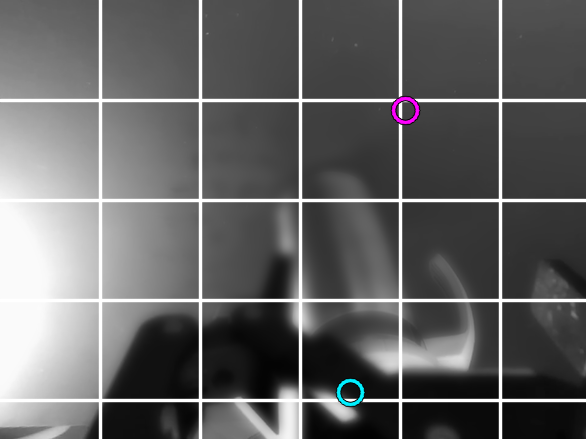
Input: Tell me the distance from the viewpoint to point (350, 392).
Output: About 8.1 centimetres from the camera.
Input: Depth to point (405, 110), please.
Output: About 40.4 centimetres.
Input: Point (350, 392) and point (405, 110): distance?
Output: It's about 36.1 centimetres.
